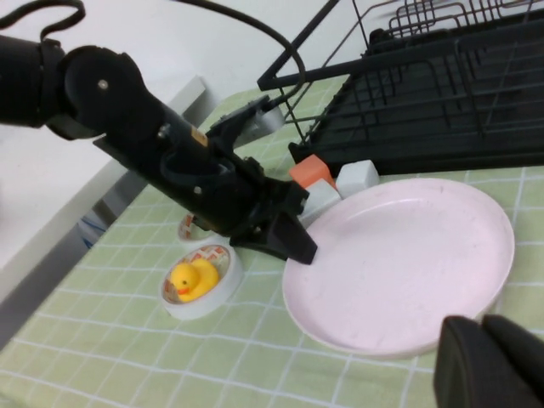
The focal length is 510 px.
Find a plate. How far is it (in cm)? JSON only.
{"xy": [399, 264], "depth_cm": 43.8}
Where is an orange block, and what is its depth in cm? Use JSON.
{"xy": [310, 172], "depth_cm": 53.6}
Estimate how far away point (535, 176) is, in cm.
44.2
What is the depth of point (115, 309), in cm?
56.8
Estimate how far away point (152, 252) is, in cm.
61.4
